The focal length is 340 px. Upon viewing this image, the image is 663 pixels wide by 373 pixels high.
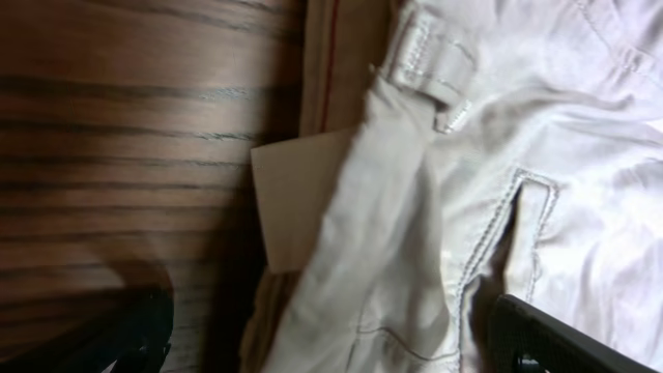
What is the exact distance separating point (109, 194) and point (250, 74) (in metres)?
0.047

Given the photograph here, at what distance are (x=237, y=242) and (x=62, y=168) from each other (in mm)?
47

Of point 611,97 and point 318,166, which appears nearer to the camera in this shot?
point 318,166

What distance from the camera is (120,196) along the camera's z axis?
3.31 inches

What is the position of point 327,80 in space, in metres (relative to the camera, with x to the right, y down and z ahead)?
(-0.002, -0.031, 0.096)

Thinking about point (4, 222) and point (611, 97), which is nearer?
point (4, 222)

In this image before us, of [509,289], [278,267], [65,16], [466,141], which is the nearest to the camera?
[65,16]

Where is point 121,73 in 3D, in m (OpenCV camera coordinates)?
(-0.049, -0.027, 0.077)

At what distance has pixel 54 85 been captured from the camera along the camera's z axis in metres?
0.073

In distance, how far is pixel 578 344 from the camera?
6.4 centimetres

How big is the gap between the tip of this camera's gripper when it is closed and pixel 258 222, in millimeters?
33

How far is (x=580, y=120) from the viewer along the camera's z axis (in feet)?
0.448

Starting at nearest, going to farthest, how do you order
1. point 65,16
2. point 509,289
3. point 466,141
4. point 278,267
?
point 65,16 < point 278,267 < point 466,141 < point 509,289

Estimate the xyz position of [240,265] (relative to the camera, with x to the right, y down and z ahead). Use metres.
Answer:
(-0.029, 0.024, 0.104)

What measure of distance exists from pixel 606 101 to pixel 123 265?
7.42 inches

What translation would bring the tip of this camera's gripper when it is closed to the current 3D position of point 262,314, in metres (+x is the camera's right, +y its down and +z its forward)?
(-0.021, 0.005, 0.008)

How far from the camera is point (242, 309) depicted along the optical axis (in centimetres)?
10.8

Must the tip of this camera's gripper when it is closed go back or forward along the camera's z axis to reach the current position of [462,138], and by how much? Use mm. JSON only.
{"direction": "forward", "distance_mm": 21}

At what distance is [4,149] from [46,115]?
0.011 meters

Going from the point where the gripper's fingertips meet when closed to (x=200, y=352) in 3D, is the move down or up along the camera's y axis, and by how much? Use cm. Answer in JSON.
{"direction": "down", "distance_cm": 1.9}

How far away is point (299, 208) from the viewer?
0.094m

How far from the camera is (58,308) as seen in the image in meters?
0.085

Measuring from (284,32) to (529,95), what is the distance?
0.094 m

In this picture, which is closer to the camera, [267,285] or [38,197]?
[38,197]

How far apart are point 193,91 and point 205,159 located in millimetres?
18

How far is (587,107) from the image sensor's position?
0.440ft

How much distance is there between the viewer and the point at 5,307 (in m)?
0.080
